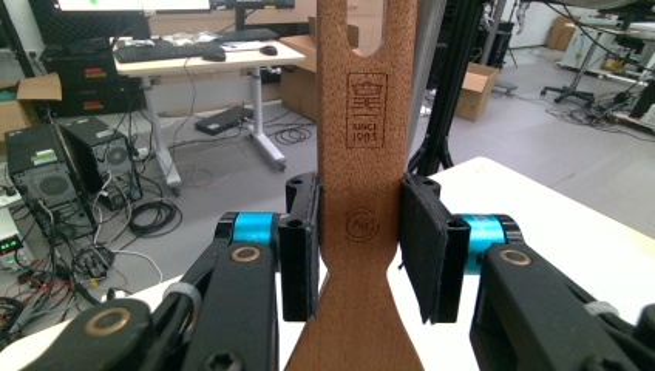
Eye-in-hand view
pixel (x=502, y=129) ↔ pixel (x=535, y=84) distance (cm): 176.1
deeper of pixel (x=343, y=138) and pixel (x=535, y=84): pixel (x=535, y=84)
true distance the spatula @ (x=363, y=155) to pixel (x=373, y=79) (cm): 2.0
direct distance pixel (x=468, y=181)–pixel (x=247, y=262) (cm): 77.0
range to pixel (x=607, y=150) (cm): 246.5
